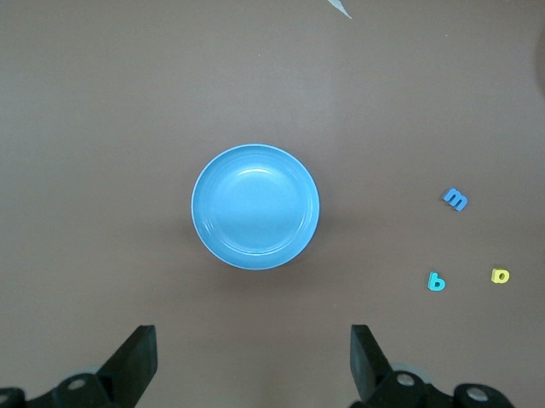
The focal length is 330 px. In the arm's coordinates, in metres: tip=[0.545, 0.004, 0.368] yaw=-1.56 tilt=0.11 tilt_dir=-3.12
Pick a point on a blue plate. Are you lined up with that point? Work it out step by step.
Blue plate: at (254, 201)
Where the gripper would land: (268, 202)
Error right in the image ≈ -0.023 m
Error up in the image ≈ 0.001 m
Image right, in the arm's axes = (cos(yaw), sin(yaw)) = (cos(-1.56), sin(-1.56)) = (0.011, -1.000)
Image up, in the arm's axes = (-sin(yaw), cos(yaw)) = (1.000, 0.011)
Move = error right × image right + error up × image up = -0.023 × (0.011, -1.000) + 0.001 × (1.000, 0.011) = (0.001, 0.023) m
Goal = tip + move = (0.545, 0.004) + (0.001, 0.023) = (0.546, 0.027) m
Distance to move = √(0.001² + 0.023²) = 0.023 m
Lined up (within 0.02 m)? 0.023 ≥ 0.02, so no
